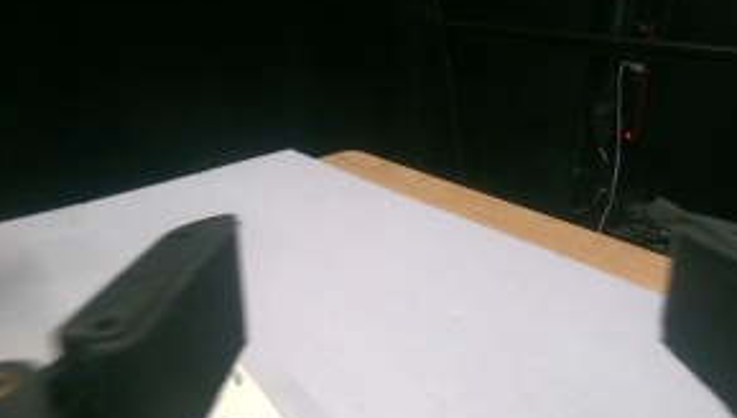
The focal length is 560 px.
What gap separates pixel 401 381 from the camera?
32.2 centimetres

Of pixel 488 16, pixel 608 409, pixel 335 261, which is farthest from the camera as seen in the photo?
pixel 488 16

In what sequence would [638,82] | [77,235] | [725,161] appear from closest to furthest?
[77,235] < [725,161] < [638,82]

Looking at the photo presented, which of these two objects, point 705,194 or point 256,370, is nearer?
point 256,370

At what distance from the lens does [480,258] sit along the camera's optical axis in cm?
45.6

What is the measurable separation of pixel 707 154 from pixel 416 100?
123.9cm

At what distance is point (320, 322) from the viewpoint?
380mm

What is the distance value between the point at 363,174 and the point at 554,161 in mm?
1255

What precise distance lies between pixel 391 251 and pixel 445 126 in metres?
1.267

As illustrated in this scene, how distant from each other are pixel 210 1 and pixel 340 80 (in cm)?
39.1

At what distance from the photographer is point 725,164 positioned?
197.2cm

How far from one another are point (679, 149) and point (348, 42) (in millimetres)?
1523

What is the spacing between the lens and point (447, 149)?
1741 mm

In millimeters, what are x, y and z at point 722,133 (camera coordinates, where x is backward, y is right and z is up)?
(-1954, 1295, 275)

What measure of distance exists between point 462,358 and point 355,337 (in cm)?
7.1

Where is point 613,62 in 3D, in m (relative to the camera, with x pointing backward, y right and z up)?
(-2.053, 0.929, 0.556)

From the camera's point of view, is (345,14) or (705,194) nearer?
(345,14)

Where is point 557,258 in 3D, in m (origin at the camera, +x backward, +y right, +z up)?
(-0.451, 0.156, -0.041)

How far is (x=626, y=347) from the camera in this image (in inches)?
13.49

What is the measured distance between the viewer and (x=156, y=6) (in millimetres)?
918

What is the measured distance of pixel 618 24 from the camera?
2.015 m

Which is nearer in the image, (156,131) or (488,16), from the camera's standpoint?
(156,131)

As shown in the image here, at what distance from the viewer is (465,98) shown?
1.728 m
